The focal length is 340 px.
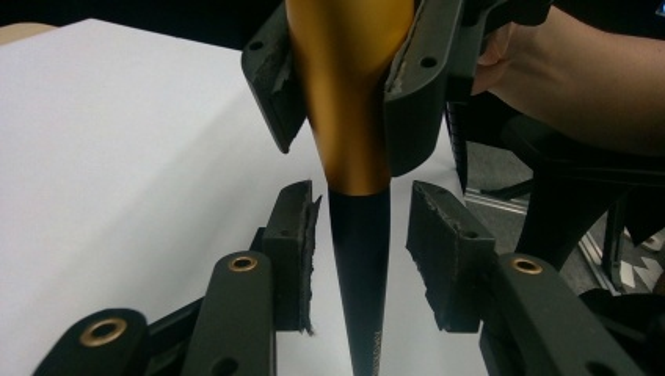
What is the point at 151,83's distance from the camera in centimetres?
35.7

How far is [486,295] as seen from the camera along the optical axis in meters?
0.075

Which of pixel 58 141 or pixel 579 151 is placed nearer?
pixel 58 141

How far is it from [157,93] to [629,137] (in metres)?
0.420

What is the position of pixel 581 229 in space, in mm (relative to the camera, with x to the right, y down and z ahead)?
(280, 47, 377)

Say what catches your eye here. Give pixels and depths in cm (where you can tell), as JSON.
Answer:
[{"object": "black pointed handle", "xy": [361, 265], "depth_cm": 9.0}, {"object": "gold ferrule", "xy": [350, 101]}]

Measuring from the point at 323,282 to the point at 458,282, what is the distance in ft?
0.443

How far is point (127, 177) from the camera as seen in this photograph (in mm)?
244

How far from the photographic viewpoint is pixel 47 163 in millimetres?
242

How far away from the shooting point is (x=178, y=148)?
0.919 ft

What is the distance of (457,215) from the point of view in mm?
84

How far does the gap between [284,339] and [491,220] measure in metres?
1.235

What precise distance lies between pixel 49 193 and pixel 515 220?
1.368 meters

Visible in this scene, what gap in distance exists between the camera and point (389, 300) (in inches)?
7.93

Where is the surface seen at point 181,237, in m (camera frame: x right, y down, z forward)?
(-0.093, 0.031, 0.211)

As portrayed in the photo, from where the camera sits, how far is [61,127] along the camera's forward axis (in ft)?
0.910

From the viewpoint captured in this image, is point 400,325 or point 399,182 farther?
point 399,182
